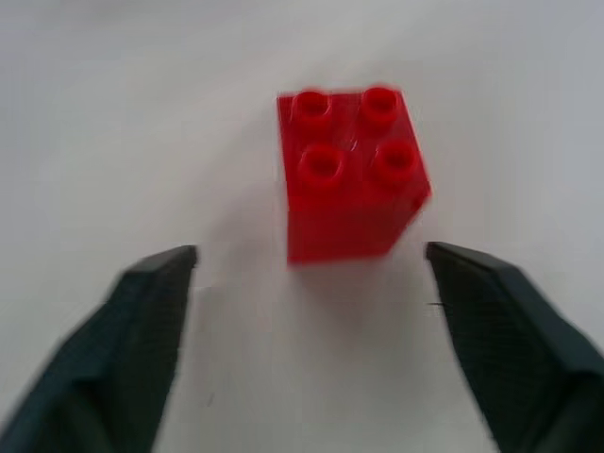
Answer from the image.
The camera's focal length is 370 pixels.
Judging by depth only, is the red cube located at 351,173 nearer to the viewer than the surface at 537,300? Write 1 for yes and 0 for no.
0
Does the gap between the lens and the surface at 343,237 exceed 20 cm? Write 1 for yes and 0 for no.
0
